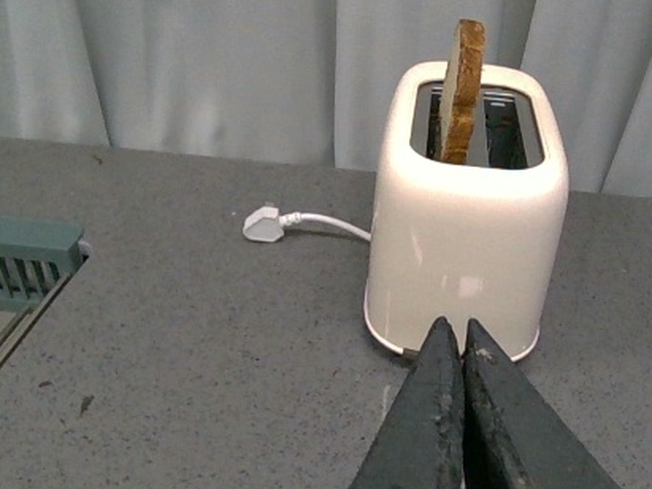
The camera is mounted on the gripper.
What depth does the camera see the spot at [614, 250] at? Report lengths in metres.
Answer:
~0.608 m
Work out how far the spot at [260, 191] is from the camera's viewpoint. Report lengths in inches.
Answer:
~27.4 in
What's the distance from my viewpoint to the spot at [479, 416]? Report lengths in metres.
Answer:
~0.079 m
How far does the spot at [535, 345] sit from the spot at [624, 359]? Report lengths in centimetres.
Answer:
~7.7 cm
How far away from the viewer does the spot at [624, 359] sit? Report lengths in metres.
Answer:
~0.486 m
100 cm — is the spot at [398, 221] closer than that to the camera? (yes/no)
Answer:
yes
